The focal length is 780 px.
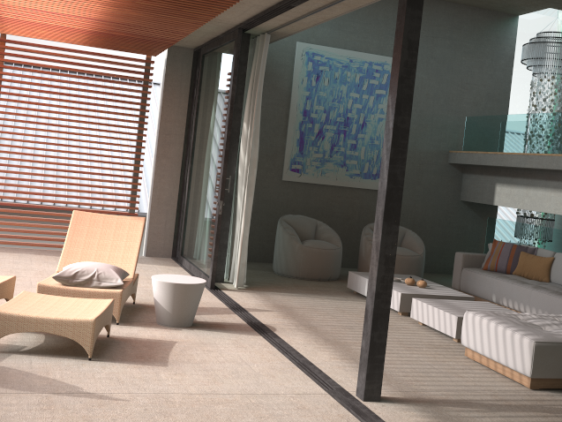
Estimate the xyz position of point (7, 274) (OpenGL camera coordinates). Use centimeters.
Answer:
(-292, -67, -850)

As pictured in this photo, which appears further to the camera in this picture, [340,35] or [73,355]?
[340,35]

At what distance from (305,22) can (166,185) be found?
388 cm

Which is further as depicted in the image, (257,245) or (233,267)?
(257,245)

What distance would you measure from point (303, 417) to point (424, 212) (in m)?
7.94

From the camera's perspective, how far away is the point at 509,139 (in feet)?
36.4

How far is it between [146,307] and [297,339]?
1.62 metres

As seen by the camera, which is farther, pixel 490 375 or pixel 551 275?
pixel 551 275

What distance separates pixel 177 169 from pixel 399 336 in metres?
4.90

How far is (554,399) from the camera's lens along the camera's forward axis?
220 inches

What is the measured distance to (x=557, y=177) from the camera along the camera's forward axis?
10.2 meters

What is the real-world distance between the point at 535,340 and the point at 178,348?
2.67 meters

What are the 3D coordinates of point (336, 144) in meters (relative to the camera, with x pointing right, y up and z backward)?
(0.84, 1.00, -11.68)

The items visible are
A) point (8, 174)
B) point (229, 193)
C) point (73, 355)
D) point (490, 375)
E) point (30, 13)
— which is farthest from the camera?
point (8, 174)

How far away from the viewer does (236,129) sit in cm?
915

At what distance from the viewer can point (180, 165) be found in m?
11.0

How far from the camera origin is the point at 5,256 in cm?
971

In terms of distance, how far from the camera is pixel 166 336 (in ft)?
20.9

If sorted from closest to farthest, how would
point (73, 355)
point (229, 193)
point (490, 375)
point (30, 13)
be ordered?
point (73, 355) < point (490, 375) < point (30, 13) < point (229, 193)

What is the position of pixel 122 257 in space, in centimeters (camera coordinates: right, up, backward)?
(-148, -43, -737)

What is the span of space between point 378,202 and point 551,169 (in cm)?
552

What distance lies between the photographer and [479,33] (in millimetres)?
12277

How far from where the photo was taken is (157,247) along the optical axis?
11034mm
